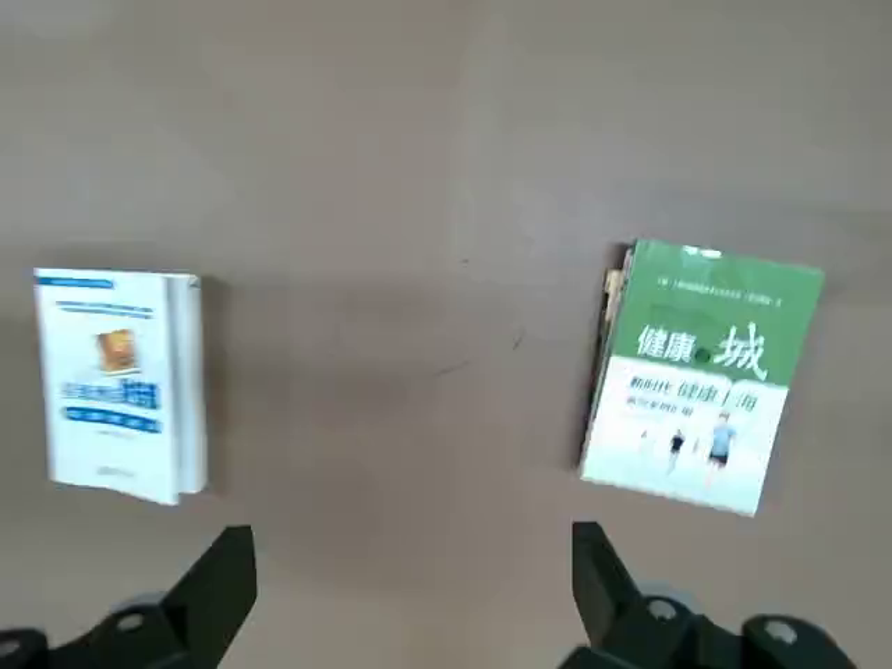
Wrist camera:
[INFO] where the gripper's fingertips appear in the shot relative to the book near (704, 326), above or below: below
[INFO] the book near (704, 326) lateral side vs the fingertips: right
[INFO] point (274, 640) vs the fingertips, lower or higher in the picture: lower
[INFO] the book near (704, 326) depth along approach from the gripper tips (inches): 14.0
